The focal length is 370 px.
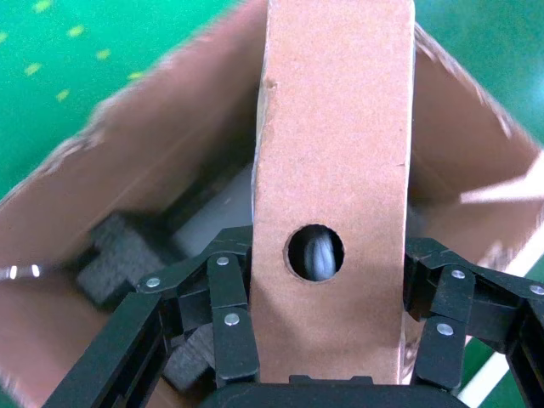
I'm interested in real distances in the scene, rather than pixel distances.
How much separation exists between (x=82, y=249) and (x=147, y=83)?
0.221m

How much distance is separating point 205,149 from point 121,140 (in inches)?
5.34

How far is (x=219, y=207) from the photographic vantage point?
1.713 feet

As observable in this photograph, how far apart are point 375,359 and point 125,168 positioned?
0.339 metres

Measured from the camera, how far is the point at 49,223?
14.37 inches

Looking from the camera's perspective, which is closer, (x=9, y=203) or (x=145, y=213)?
(x=9, y=203)

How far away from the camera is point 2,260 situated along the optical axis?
0.354 metres

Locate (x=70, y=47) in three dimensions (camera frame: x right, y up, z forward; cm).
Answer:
(-26.8, 20.9, 50.7)

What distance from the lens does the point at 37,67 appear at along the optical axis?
0.505 m

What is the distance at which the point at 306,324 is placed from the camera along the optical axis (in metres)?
0.119

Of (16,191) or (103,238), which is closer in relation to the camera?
(16,191)

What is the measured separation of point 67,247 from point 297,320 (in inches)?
14.71

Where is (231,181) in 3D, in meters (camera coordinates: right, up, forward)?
(-0.056, 0.031, 0.524)

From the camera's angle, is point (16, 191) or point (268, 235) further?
point (16, 191)

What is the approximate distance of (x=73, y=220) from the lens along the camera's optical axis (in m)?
0.387

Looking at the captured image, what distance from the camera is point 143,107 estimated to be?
1.118 ft

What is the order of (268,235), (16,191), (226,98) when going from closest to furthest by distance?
(268,235)
(16,191)
(226,98)

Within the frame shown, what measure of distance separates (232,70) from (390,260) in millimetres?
326

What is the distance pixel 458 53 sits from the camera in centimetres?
51.2

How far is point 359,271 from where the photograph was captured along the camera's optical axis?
118 millimetres

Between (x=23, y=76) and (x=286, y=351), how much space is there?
553 millimetres

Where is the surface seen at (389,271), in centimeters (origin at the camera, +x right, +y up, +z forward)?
(3.8, -2.2, 11.7)

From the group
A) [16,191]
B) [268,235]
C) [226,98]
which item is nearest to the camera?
[268,235]
